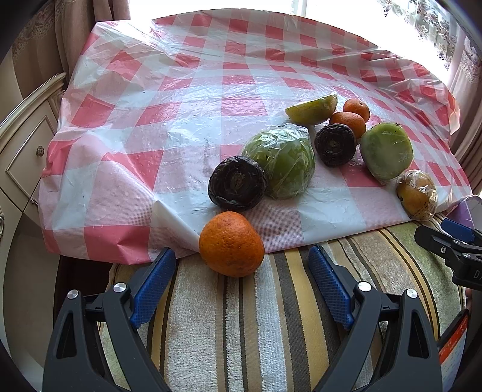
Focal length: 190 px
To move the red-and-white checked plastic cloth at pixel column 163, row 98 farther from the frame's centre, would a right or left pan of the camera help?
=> right
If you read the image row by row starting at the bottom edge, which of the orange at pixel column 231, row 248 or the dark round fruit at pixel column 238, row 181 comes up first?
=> the orange
